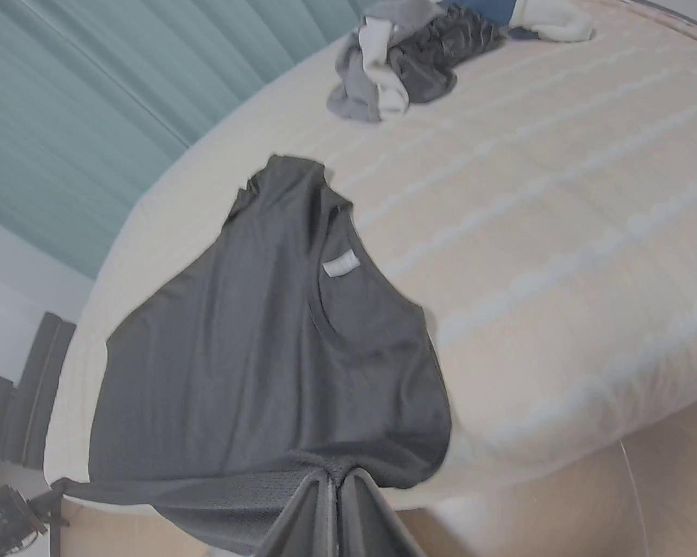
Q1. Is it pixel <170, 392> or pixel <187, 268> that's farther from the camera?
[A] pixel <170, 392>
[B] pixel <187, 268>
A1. B

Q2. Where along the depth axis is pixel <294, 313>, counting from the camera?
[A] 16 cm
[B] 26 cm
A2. B

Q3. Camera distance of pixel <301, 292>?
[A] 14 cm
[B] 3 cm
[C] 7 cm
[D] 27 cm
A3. D

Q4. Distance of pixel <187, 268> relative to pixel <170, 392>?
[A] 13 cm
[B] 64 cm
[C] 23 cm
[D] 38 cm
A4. C

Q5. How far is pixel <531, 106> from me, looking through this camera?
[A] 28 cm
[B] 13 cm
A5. A

